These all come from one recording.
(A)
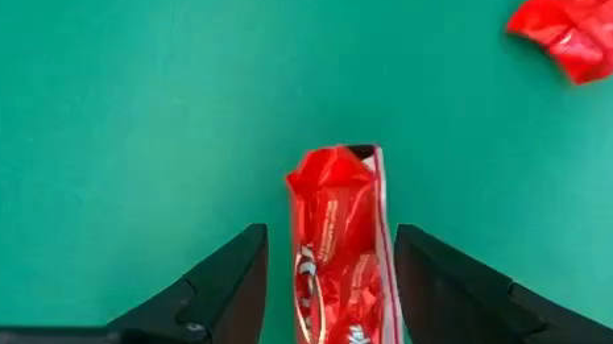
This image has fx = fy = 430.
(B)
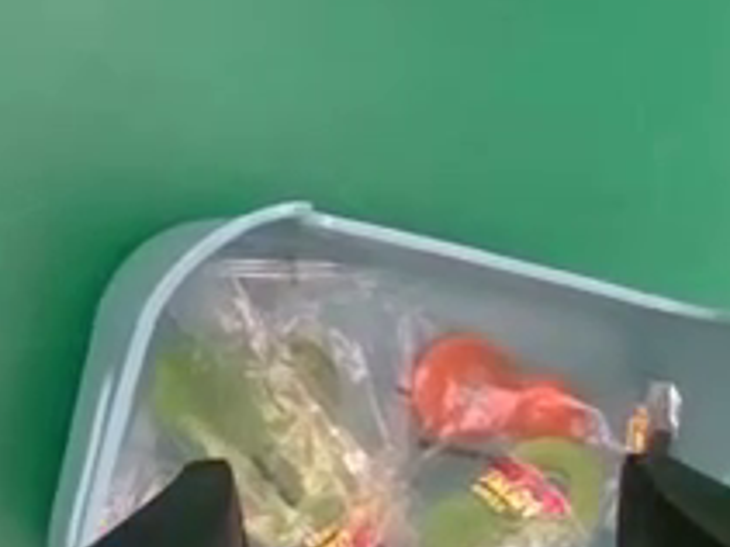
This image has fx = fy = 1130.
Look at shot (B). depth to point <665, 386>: 26 cm
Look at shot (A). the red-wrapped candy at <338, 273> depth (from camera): 11 cm
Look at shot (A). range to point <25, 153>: 13 cm
